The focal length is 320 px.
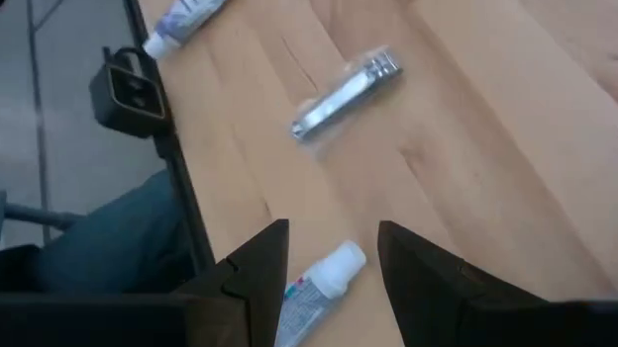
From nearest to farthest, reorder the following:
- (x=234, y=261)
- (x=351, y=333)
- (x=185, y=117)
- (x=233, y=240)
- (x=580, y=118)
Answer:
(x=234, y=261) → (x=580, y=118) → (x=351, y=333) → (x=233, y=240) → (x=185, y=117)

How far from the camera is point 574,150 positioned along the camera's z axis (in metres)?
0.147

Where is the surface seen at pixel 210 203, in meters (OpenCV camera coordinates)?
(-0.075, 0.023, 0.243)

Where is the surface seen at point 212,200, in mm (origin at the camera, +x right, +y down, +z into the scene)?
(-73, 20, 243)

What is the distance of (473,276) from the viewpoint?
67 millimetres

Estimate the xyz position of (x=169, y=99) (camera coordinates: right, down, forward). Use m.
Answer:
(-0.124, -0.066, 0.287)

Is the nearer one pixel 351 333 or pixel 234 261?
pixel 234 261

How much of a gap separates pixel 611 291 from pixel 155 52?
341 millimetres

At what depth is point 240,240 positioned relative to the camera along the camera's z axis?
0.737 feet

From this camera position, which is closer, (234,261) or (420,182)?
(234,261)

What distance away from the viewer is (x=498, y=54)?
17.0 centimetres

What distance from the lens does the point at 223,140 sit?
249mm

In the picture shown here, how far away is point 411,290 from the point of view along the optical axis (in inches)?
3.15

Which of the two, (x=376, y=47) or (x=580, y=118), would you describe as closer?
(x=580, y=118)

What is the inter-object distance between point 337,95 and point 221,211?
11.8cm

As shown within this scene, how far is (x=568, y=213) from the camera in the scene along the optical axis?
0.144 meters

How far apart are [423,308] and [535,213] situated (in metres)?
0.111

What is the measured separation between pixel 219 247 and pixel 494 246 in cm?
17.4

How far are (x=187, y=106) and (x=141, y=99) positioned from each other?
36 mm

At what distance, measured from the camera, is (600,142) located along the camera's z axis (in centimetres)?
14.3

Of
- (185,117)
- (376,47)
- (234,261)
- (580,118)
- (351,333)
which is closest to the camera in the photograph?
(234,261)

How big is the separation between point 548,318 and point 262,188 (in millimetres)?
194

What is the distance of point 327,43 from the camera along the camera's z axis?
22.1 centimetres
